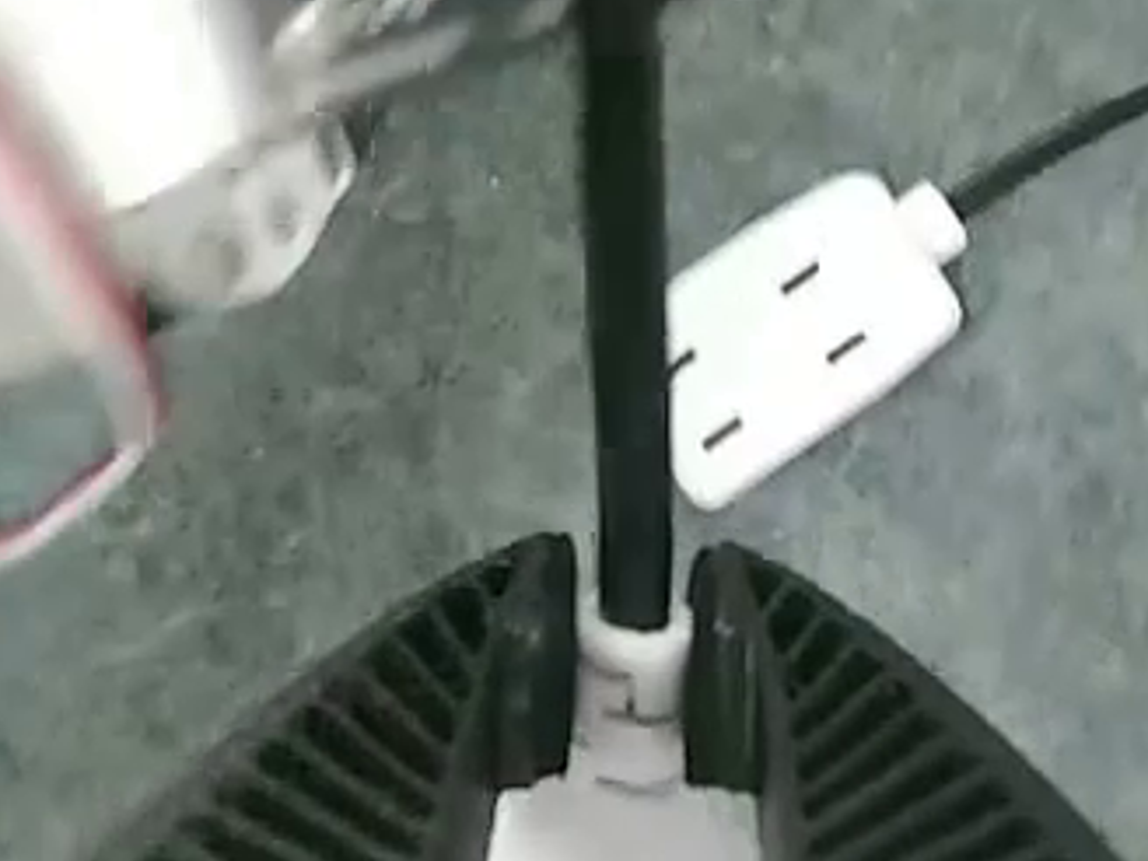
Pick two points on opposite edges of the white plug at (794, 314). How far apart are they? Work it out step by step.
Physical size ~ 3.2 cm
Edges: (739, 236), (862, 411)
Size in pixels = sqrt((862 - 739)**2 + (411 - 236)**2) = 214 px
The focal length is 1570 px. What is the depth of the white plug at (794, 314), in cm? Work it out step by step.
Distance from the camera = focal length * physical size / size in pixels = 1570 * 3.2 / 214 = 23.5 cm
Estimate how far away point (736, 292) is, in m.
0.23
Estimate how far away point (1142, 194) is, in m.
0.26
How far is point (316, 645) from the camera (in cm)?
24.9
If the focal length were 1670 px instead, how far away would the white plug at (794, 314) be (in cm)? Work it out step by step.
Distance from the camera = focal length * physical size / size in pixels = 1670 * 3.2 / 214 = 25.0 cm
